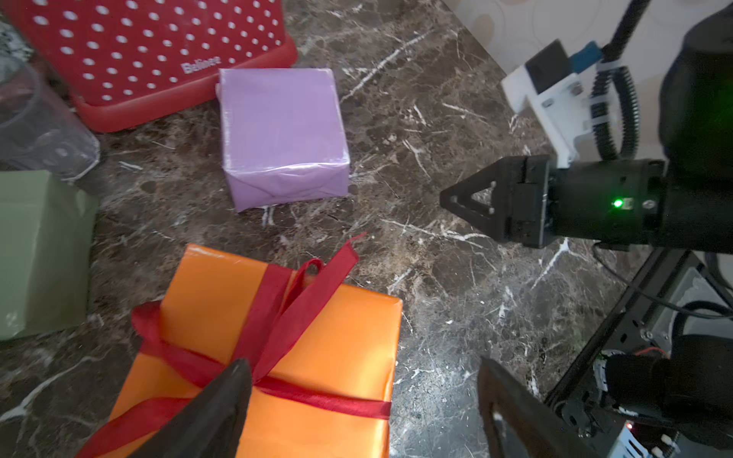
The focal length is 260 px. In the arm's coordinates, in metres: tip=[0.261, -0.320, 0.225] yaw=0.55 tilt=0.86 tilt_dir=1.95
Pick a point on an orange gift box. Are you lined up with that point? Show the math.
Orange gift box: at (325, 336)
Spot straight below the gripper: (334, 355)
Error right in the picture ≈ -0.008 m
Error up in the picture ≈ 0.012 m
Picture right, in the arm's axes = (cos(yaw), sin(yaw)) = (cos(0.55), sin(0.55)) = (0.853, 0.523)
Picture up, in the arm's axes = (-sin(yaw), cos(yaw)) = (-0.523, 0.853)
Move = error right × picture right + error up × picture up = -0.008 × (0.853, 0.523) + 0.012 × (-0.523, 0.853) = (-0.013, 0.006) m
Goal = tip + move = (0.261, -0.320) + (-0.013, 0.006) = (0.248, -0.314) m
Distance to move = √((-0.013)² + 0.006²) = 0.014 m
Lined up (within 0.02 m)? 0.014 < 0.02, so yes
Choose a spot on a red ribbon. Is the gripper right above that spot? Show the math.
Red ribbon: at (301, 301)
Spot straight below the gripper: (334, 355)
Error right in the picture ≈ -0.027 m
Error up in the picture ≈ 0.034 m
Picture right, in the arm's axes = (cos(yaw), sin(yaw)) = (cos(0.55), sin(0.55)) = (0.853, 0.523)
Picture up, in the arm's axes = (-sin(yaw), cos(yaw)) = (-0.523, 0.853)
Move = error right × picture right + error up × picture up = -0.027 × (0.853, 0.523) + 0.034 × (-0.523, 0.853) = (-0.041, 0.015) m
Goal = tip + move = (0.261, -0.320) + (-0.041, 0.015) = (0.220, -0.305) m
Distance to move = √((-0.041)² + 0.015²) = 0.044 m
Lined up (within 0.02 m)? 0.044 ≥ 0.02, so no
